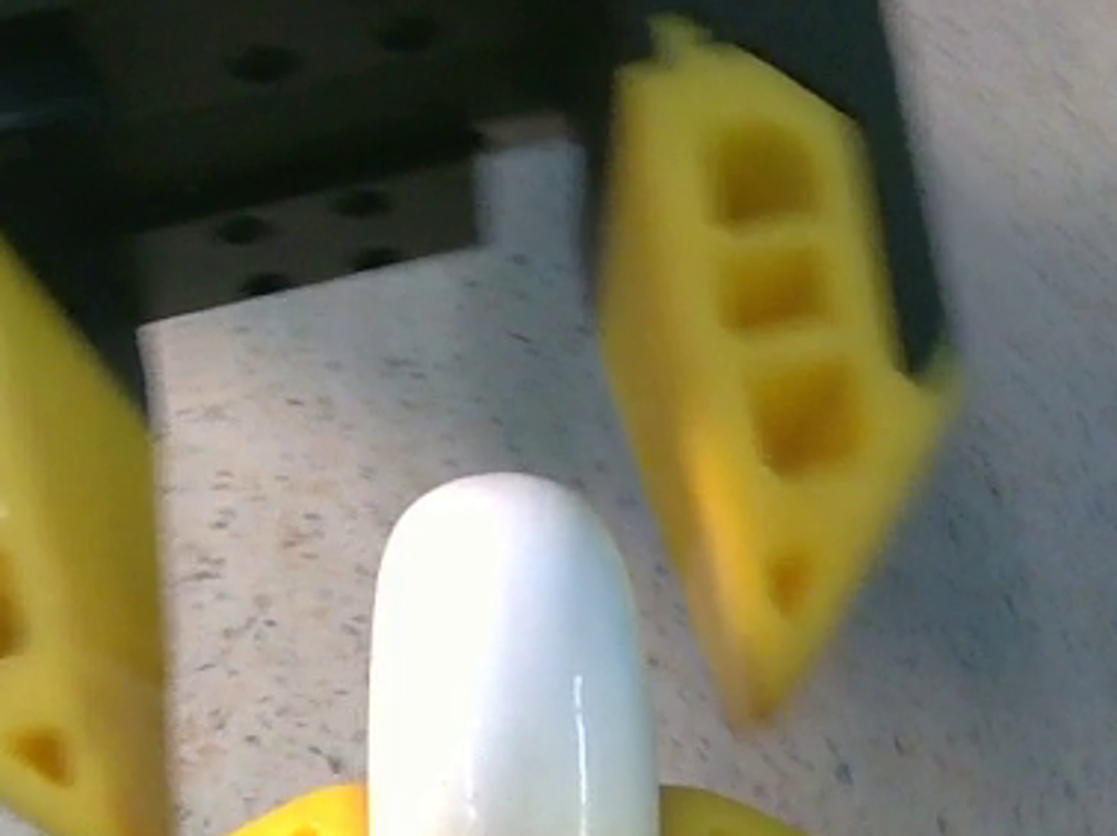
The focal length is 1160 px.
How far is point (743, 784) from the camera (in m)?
0.270
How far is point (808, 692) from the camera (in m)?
0.281
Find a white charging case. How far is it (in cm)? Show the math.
Pixel: (500, 657)
Opposite edges: (371, 797), (657, 785)
Size in pixels = sqrt((657 - 371)^2 + (797 - 785)^2) = 286 px
Actual size: about 1.9 cm
Distance = focal length * actual size / size in pixels = 1160 * 1.9 / 286 = 7.7 cm
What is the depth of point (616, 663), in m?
0.080
